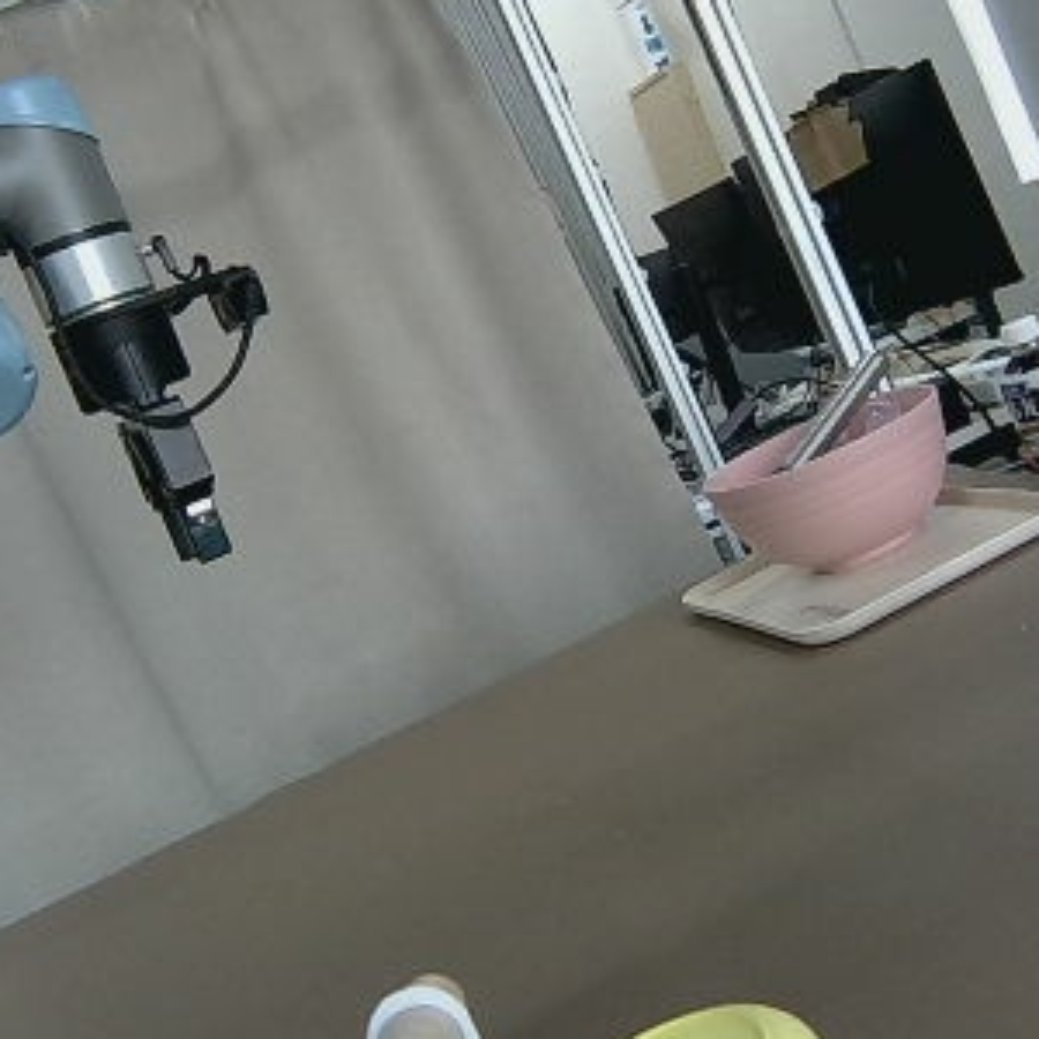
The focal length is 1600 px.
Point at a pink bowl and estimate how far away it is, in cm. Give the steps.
Location: (850, 507)
Endpoints: (733, 529), (942, 455)
Size in pixels = √((942 - 733)² + (529 - 455)²) = 222 px
Actual size ≈ 16.7 cm
Depth = focal length · actual size / size in pixels = 1600 · 16.7 / 222 = 120.4 cm
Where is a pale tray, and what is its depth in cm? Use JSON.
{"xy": [974, 524], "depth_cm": 117.8}
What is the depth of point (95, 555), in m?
1.904
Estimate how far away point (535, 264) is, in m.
2.018
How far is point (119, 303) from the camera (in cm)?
91.4
